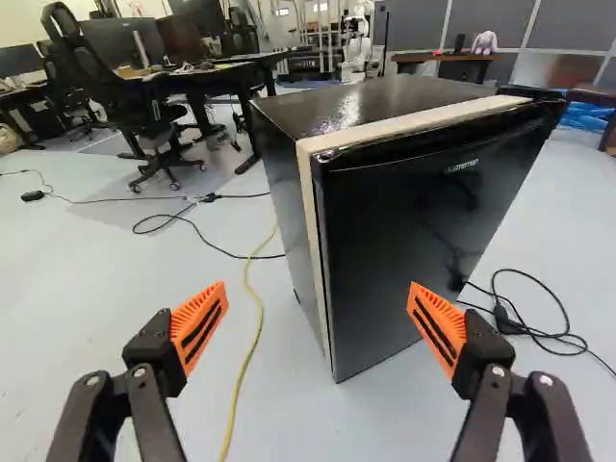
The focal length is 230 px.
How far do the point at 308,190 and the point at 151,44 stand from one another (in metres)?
2.625

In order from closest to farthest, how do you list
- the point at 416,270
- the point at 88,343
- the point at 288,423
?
the point at 416,270 < the point at 288,423 < the point at 88,343

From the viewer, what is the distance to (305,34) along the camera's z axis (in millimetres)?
5066

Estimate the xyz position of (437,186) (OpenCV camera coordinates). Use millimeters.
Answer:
(191, -89, 366)

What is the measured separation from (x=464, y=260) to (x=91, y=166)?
11.691 feet

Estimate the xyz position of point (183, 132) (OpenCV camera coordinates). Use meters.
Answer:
(-1.848, -1.502, 3.110)

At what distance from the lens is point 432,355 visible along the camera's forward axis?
32.63 inches

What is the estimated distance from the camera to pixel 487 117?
343mm

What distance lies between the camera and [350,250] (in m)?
0.381

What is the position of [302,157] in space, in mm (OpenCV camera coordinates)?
(-21, -116, 315)

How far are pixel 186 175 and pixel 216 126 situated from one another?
1.376 meters

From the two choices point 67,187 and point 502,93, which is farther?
point 67,187

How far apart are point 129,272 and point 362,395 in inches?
51.59

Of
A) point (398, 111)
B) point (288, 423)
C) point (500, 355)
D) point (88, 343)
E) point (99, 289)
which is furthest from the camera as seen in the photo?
point (99, 289)

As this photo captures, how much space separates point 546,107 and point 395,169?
31.6cm

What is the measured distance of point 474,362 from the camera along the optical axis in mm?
110

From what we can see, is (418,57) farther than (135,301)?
Yes

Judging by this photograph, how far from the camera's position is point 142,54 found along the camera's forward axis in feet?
6.143

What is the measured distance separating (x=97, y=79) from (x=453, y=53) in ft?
10.577

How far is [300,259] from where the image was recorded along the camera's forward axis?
23.89 inches

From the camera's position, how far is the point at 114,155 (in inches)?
105.34

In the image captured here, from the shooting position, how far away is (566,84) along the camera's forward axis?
251.0 cm

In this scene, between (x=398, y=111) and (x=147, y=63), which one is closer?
(x=398, y=111)
